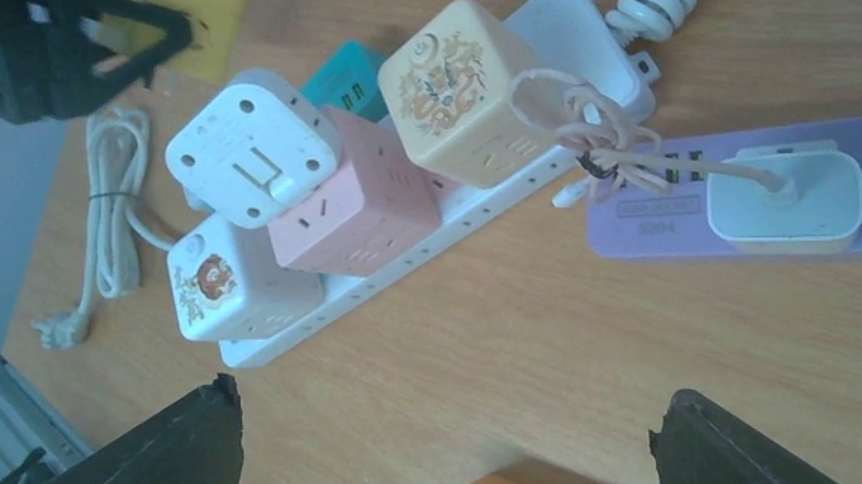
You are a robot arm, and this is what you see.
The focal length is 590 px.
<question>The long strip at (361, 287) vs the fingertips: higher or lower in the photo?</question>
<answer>higher</answer>
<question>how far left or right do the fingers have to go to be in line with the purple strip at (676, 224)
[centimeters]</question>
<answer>right by 9.0 cm</answer>
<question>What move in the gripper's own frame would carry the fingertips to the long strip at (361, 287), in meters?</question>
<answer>left by 0.049 m, down by 0.111 m and forward by 0.208 m</answer>
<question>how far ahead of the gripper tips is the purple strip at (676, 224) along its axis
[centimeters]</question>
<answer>around 14.0 cm</answer>
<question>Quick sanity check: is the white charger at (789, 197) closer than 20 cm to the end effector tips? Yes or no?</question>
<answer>yes</answer>
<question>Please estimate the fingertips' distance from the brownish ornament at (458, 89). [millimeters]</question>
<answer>around 161 mm</answer>
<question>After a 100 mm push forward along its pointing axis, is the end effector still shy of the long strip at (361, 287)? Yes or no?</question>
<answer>yes</answer>
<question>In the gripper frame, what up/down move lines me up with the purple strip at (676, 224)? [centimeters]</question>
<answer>down by 3.6 cm</answer>
